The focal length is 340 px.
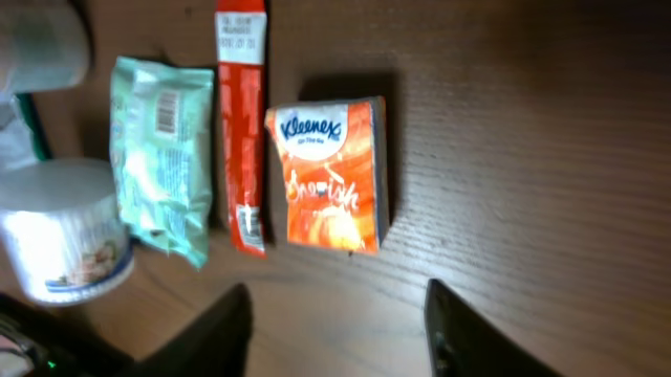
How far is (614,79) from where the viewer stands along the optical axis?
0.125 metres

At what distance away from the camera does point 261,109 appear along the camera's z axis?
190 millimetres

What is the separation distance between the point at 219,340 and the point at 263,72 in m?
0.148

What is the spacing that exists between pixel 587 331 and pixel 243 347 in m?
0.165

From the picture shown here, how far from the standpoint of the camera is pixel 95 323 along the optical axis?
401 millimetres

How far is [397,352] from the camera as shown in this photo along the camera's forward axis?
0.707 ft

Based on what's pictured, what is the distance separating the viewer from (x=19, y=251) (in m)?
0.234

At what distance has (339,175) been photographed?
0.156 metres

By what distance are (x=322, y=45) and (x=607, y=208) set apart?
0.146m

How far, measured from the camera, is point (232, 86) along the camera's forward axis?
0.623 feet

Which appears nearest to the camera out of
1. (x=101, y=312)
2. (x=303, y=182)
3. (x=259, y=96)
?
(x=303, y=182)

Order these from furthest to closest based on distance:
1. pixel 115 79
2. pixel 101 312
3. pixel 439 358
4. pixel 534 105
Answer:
1. pixel 101 312
2. pixel 115 79
3. pixel 534 105
4. pixel 439 358

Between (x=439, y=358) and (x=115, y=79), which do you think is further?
(x=115, y=79)

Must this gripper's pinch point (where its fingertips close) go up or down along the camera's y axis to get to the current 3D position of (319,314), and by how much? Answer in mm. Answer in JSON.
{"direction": "down", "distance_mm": 53}

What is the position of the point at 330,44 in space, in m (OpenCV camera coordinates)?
(-0.001, -0.069, 0.165)

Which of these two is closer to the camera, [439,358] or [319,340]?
[439,358]

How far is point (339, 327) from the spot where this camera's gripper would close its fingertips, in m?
0.148

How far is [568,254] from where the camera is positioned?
0.501 ft

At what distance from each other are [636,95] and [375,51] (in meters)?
0.102

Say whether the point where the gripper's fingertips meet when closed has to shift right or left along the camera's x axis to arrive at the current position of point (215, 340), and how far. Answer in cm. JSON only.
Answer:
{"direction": "left", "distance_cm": 2.3}

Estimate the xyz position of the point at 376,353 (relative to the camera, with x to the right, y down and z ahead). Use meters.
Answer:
(0.029, 0.110, 0.224)

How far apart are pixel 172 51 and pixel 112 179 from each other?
118 millimetres

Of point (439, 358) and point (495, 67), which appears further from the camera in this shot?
point (495, 67)

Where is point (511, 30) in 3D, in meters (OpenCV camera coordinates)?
(0.070, -0.062, 0.133)

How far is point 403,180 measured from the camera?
174mm

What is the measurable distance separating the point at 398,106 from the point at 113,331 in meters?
0.416

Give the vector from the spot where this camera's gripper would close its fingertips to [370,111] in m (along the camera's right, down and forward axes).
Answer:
(0.016, -0.067, 0.051)
